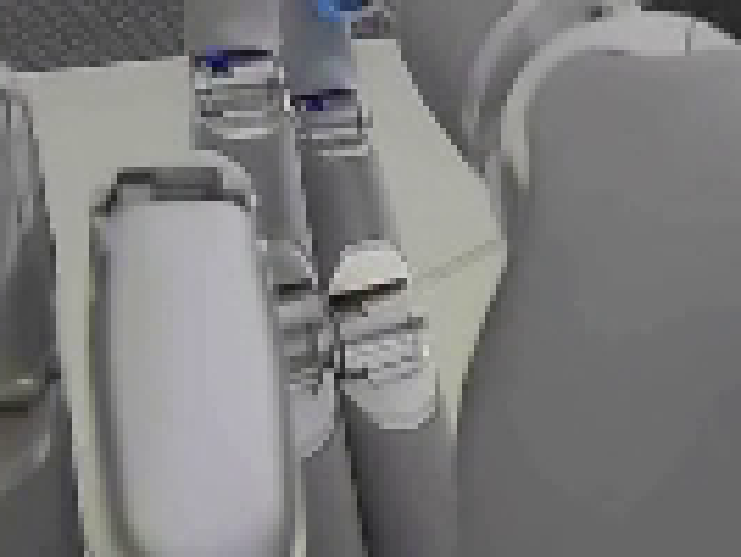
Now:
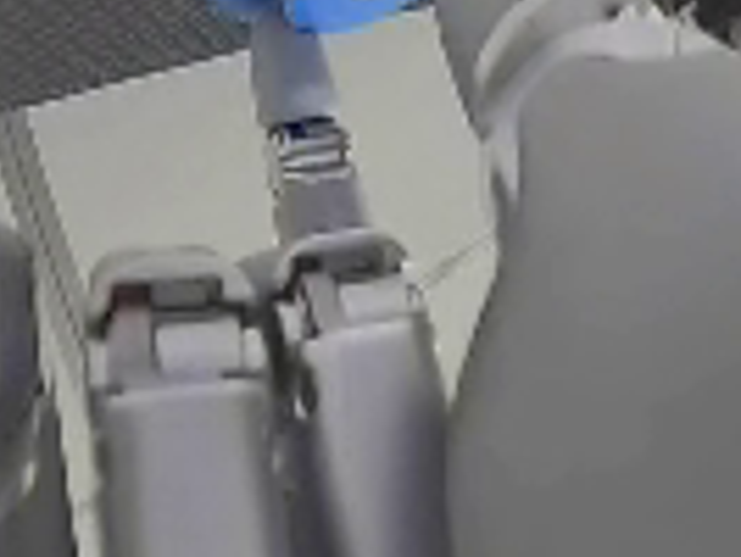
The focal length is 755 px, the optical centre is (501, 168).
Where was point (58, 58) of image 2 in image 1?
[82, 26]
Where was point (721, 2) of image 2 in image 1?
hidden
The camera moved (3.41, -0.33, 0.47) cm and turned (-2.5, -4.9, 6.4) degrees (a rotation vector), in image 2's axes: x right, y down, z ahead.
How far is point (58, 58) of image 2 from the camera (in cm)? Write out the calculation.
Match in image 1: (82, 26)
Lens distortion: too large to triangulate
Depth ≈ 27.4 cm
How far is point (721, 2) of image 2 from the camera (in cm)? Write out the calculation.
Match in image 1: hidden, so can't triangulate
Depth ≈ 200.3 cm
